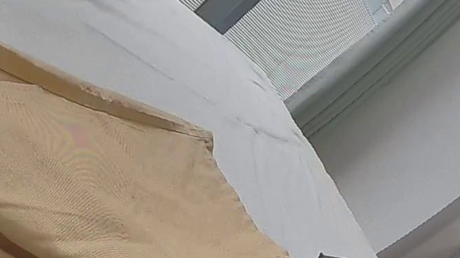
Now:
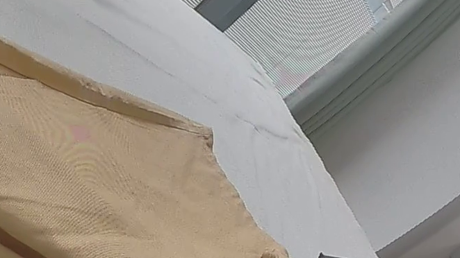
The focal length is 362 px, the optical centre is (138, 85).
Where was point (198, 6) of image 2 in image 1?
[197, 9]
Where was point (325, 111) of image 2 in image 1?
[325, 113]
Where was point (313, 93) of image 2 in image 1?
[312, 96]
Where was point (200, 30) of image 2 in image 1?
[200, 32]
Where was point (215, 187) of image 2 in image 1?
[216, 191]
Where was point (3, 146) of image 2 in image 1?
[4, 153]
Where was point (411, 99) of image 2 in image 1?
[411, 101]
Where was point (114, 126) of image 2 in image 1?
[114, 130]
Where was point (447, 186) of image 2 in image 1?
[447, 187]
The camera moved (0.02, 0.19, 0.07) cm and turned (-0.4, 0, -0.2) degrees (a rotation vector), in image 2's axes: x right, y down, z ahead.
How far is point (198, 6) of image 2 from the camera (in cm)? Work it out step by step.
Same point in image 1: (197, 9)
Lens distortion: small
Corrected for the turn = (197, 9) rotated by (0.4, 0, 0.2) degrees = (197, 7)
Disparity in x = 197 - 198 = -1 px, too small to triangulate
Depth ~ 139.5 cm
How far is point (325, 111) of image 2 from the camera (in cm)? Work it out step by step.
Same point in image 1: (325, 113)
Lens distortion: too large to triangulate
Depth ~ 192.1 cm
